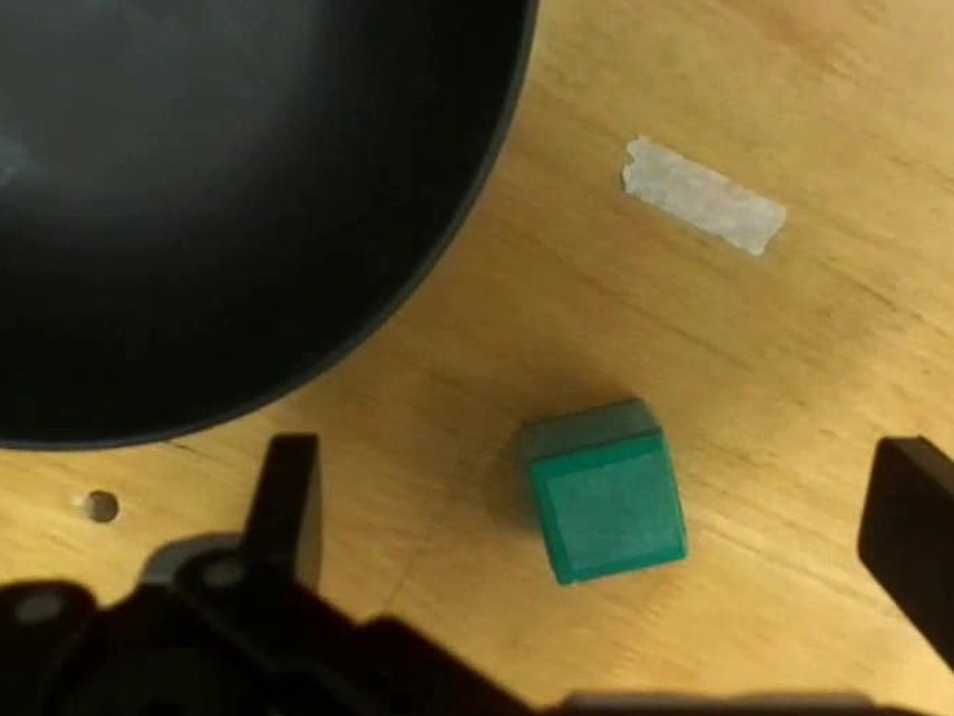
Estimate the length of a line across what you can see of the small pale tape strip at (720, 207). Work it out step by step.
True span ≈ 4.0 cm
Opposite edges: (628, 161), (775, 235)
Span in pixels = √((775 − 628)² + (235 − 161)²) = 165 px
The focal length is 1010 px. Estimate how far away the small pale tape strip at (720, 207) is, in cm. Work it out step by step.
Distance from the camera = focal length × true span ÷ span in pixels = 1010 × 4.0 ÷ 165 = 24.5 cm
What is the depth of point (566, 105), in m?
0.234
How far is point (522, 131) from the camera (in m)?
0.236
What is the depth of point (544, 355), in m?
0.252
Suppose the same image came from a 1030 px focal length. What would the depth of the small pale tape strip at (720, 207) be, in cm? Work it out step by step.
Distance from the camera = focal length × true span ÷ span in pixels = 1030 × 4.0 ÷ 165 = 25.0 cm
